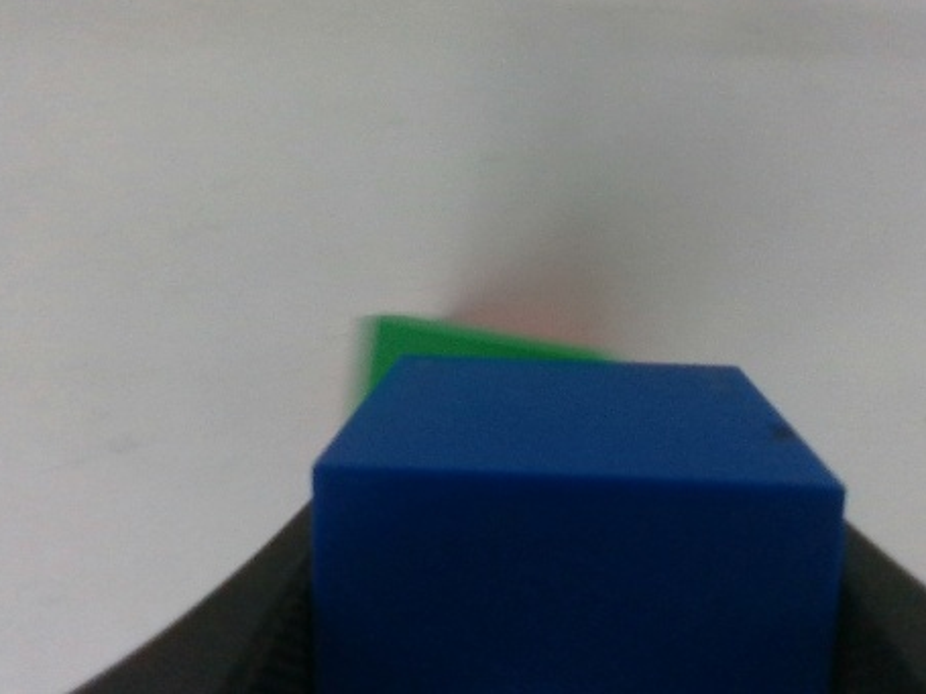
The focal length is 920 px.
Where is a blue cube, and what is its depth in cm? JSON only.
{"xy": [581, 511], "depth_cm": 9.1}
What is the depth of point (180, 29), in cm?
28.1
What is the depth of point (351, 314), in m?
0.277
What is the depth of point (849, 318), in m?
0.275
